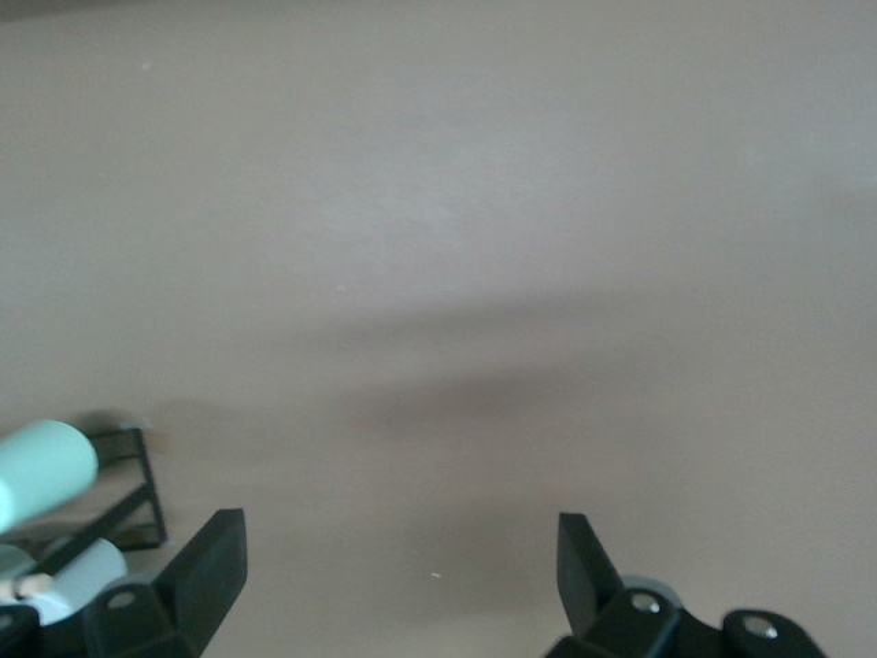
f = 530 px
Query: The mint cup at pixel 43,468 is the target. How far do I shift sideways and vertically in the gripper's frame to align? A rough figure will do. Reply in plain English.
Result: The sideways and vertical offset from the gripper's axis to the mint cup at pixel 43,468 is 31 cm left and 8 cm down.
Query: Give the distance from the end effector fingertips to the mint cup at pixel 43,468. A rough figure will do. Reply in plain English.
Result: The gap from the gripper tips to the mint cup at pixel 43,468 is around 42 cm.
